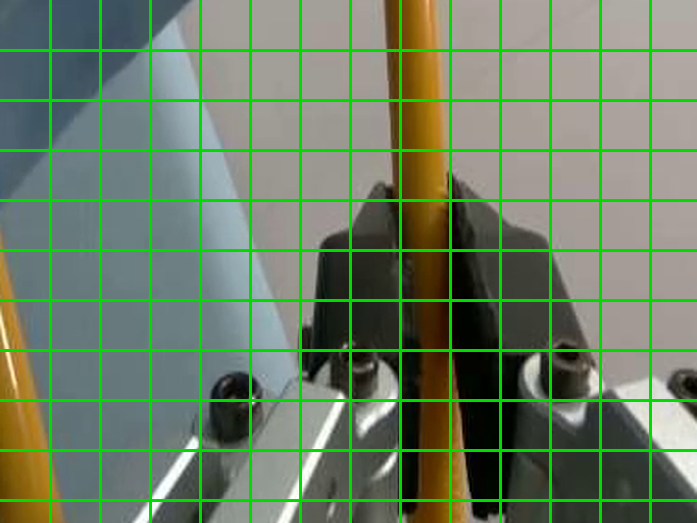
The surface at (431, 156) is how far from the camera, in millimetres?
129 mm.
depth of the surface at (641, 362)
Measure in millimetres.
556 mm.
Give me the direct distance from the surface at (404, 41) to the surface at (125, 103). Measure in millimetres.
536 mm.
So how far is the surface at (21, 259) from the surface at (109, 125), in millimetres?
127 mm.
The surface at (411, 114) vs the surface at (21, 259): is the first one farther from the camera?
No.
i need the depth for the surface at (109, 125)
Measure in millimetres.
599 mm.
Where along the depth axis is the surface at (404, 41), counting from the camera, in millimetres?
130 mm.
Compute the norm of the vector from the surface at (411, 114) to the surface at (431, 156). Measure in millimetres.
8 mm.
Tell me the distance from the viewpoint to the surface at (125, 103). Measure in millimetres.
603 mm.
